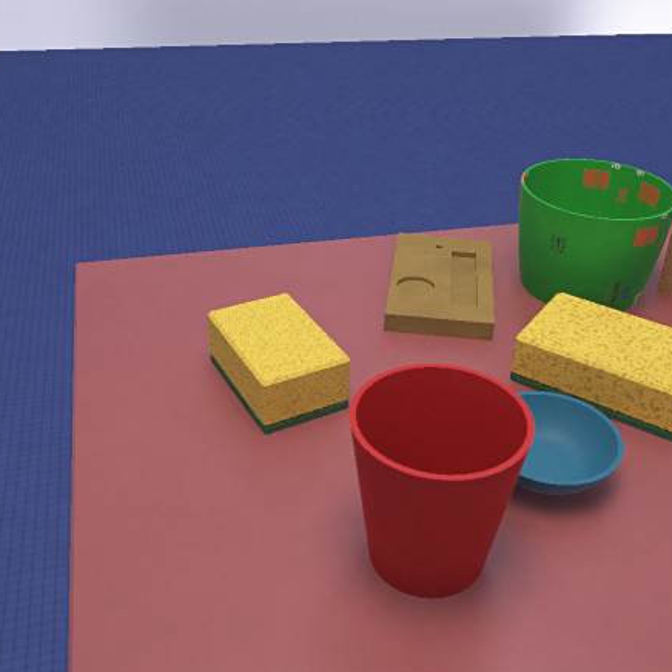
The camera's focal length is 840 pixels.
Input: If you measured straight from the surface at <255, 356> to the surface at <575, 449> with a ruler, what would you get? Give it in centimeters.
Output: 19.5
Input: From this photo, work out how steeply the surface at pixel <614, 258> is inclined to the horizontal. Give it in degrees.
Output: 84
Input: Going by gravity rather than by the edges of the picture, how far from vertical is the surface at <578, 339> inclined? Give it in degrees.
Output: 90
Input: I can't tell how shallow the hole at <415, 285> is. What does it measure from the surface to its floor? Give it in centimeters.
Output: 0.3
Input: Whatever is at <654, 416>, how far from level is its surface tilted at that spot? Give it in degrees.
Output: 88
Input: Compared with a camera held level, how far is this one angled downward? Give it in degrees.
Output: 33
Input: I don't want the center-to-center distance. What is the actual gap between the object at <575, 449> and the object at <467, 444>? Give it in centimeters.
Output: 2.3
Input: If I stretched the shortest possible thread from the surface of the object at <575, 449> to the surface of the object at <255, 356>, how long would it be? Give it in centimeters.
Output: 8.3
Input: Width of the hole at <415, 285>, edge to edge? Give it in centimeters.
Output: 2.8
